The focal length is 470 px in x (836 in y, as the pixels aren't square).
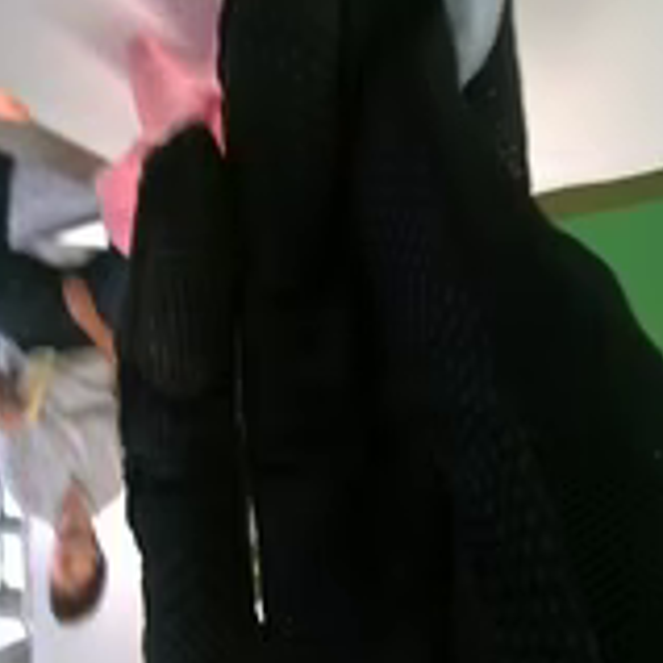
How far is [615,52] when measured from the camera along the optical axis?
0.536ft

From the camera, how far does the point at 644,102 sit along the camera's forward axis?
0.193 metres

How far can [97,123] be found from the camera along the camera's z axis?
185 millimetres

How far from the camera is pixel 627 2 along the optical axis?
0.142 meters

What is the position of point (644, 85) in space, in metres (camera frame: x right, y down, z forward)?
(0.127, -0.056, 0.182)

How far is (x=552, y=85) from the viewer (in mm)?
180

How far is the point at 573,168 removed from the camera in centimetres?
24.6

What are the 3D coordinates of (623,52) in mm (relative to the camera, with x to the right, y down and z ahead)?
(106, -57, 164)

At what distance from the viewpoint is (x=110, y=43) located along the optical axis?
0.148m

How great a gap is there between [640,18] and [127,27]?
0.532 feet

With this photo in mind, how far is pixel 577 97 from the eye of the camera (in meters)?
0.187

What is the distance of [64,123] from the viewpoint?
0.183m

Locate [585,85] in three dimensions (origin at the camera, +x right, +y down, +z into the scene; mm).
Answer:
(101, -55, 180)
